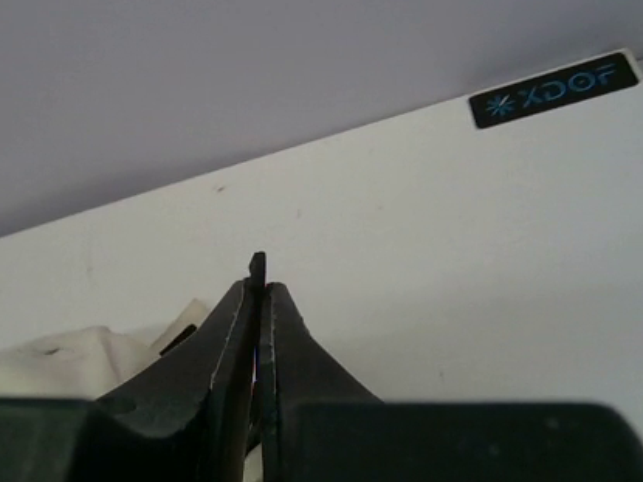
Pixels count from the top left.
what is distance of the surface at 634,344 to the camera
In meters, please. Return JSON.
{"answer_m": 0.335}
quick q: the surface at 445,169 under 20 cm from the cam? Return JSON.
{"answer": false}
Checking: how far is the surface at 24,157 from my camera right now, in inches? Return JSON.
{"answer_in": 19.2}
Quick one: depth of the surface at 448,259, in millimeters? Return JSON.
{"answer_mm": 397}
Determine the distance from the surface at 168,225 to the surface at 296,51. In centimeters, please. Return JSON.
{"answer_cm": 18.1}
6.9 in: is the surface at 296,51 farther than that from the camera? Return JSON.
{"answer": true}
